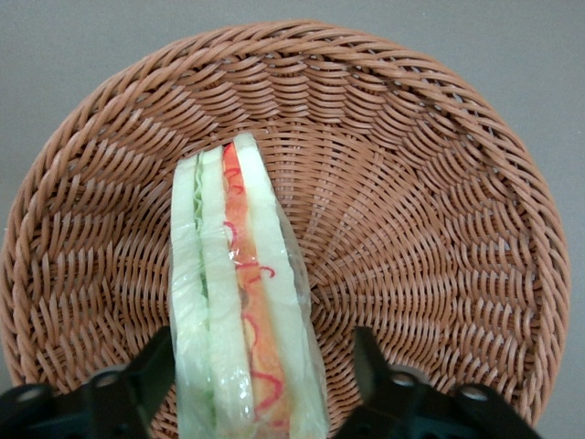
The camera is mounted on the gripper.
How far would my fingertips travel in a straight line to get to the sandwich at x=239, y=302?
4.0 cm
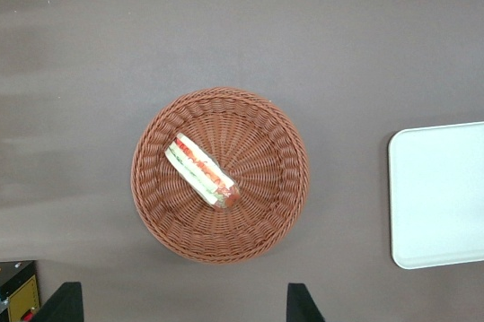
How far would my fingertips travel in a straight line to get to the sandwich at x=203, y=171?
36.6 cm
